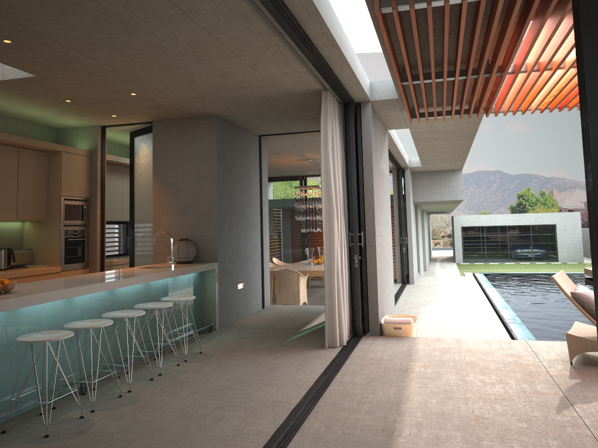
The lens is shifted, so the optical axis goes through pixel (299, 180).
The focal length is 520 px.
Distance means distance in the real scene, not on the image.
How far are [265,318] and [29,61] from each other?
4.74 metres

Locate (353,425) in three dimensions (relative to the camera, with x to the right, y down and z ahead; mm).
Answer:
(372, 1688, 3555)

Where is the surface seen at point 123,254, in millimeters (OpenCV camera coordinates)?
(-3275, 1381, 9631)

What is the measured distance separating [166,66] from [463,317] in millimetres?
6844

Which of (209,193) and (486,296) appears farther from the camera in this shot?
(486,296)

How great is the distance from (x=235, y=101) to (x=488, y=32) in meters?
3.37

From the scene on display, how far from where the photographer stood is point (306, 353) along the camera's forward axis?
5.51 m

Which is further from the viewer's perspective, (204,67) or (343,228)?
(343,228)

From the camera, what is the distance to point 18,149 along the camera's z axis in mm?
6692

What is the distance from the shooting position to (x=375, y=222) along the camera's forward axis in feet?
21.4

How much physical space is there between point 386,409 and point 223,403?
4.12ft

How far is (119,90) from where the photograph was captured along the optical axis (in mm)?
5868

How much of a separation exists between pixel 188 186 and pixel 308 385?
3676mm

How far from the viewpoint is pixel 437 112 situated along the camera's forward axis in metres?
7.02

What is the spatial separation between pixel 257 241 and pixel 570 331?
4.89 m

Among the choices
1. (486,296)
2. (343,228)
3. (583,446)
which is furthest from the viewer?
(486,296)

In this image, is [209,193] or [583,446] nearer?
[583,446]

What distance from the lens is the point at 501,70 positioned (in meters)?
5.03

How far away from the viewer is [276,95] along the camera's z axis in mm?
6289

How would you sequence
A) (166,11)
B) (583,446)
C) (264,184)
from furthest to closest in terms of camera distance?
(264,184)
(166,11)
(583,446)

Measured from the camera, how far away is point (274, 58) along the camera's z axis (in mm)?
4894

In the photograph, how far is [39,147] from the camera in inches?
268

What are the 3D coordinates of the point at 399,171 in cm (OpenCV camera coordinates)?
(283, -27, 1448)
